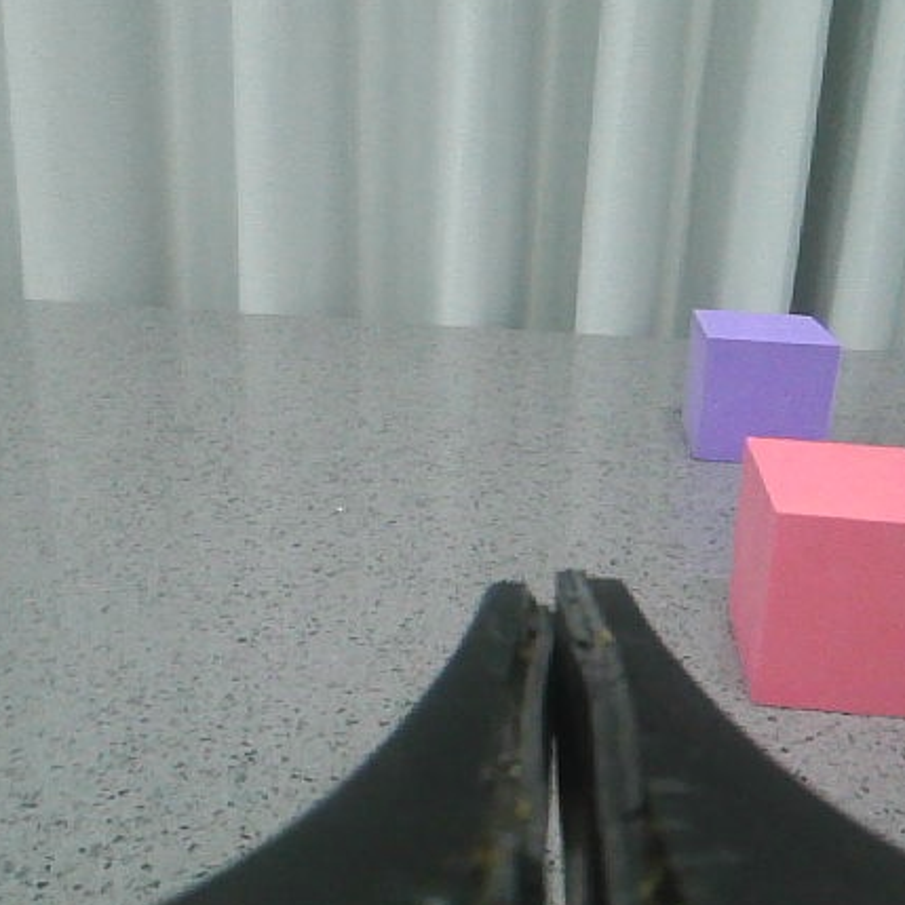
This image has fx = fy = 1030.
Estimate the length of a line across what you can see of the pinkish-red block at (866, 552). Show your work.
Real size: about 8.3 cm
Edges: (853, 714), (875, 445)
Size in the image = sqrt((875 - 853)^2 + (714 - 445)^2) = 270 px
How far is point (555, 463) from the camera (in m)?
0.473
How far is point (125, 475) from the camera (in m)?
0.431
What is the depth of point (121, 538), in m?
0.376
